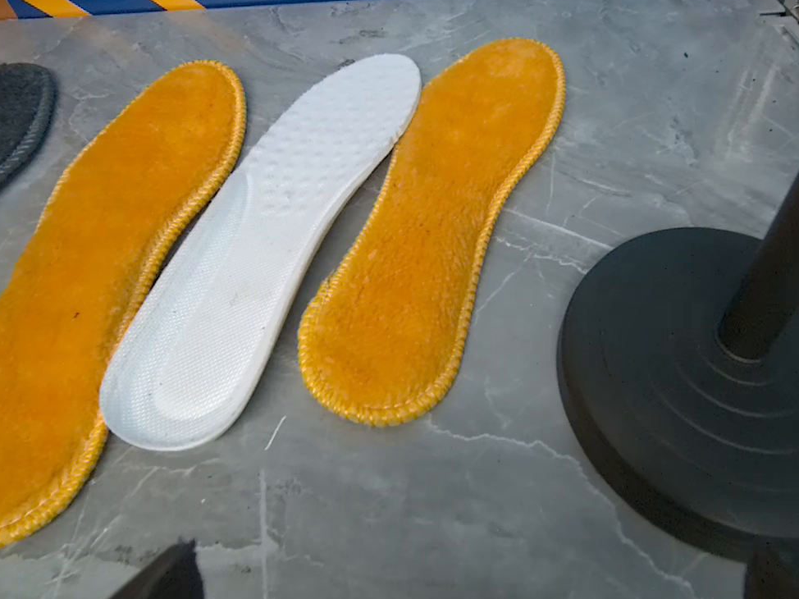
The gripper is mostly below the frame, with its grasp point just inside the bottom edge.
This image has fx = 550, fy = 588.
Prompt: How deep is the insole at [192, 356] relative to the fingertips, in the gripper's pointing direction in cm?
Response: ~10.3 centimetres

Prompt: Determine the left-right offset of the insole at [192, 356] from the fingertips. (Unit: cm)
Response: Left: 10.5 centimetres

